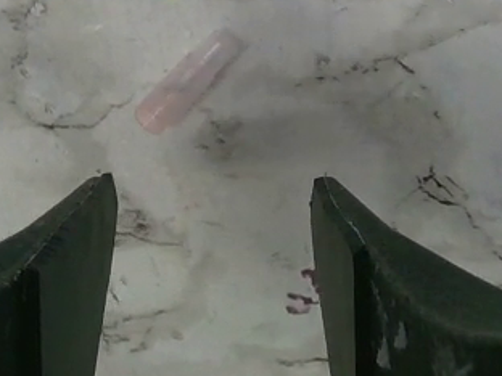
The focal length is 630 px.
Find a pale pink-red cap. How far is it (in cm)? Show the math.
Position in the image: (190, 81)
Edge pixels: (175, 67), (205, 97)
Size in the image = √((205 - 175)² + (97 - 67)²) = 42 px
Real size ≈ 1.1 cm
Depth = focal length × real size / size in the image = 630 × 1.1 / 42 = 16.5 cm
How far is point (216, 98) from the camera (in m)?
0.173
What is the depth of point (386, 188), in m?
0.172
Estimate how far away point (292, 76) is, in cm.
16.6
